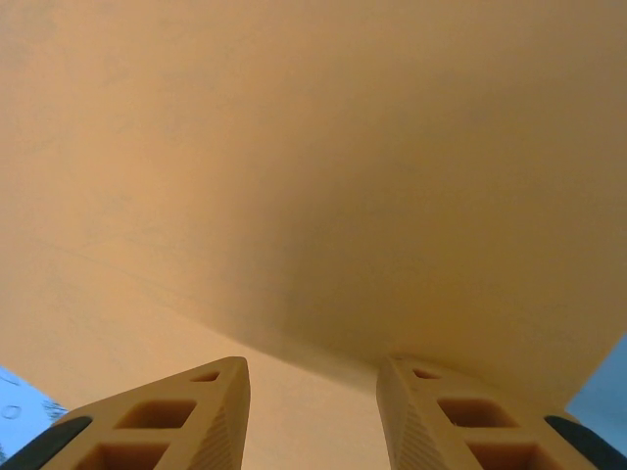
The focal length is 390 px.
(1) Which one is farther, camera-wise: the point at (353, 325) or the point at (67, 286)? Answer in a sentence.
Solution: In this photo, of the point at (353, 325) and the point at (67, 286), the more distant one is the point at (67, 286).
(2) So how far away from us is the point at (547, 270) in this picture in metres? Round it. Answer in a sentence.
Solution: The camera sees the point at (547, 270) at a depth of 0.07m.
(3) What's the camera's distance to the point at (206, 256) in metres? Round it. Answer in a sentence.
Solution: The point at (206, 256) appears at a camera distance of 0.10m.
